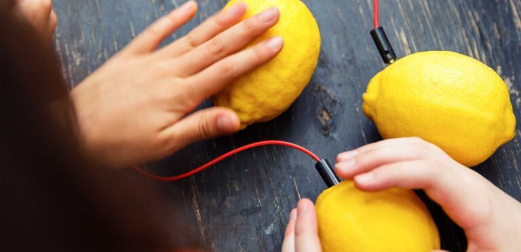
Query: Give the depth of point (275,73) relative to the camera. Tell me briefly.
Result: I'd estimate 0.335 m.
Query: With the lemon seen at (443,104) as zero, what's the depth of the red wire seen at (226,156)? Tell me briefly.
Result: by 0.060 m
Query: If I'm looking through this camera, how far away is point (256,90)? Tell me briefly.
Result: 0.337 m.
Query: Could you work out the distance between the black connector seen at (383,45) and the red wire seen at (226,156)? Tell me briefly.
Result: Roughly 0.120 m.
Query: I need to know which is nearer the camera, point (276,204) or point (480,214). Tell me briefly.
Result: Point (480,214) is closest.
Query: I want to know how far the lemon seen at (443,104) is from point (480,214). Tell me briefly.
Result: About 0.062 m, straight-line.
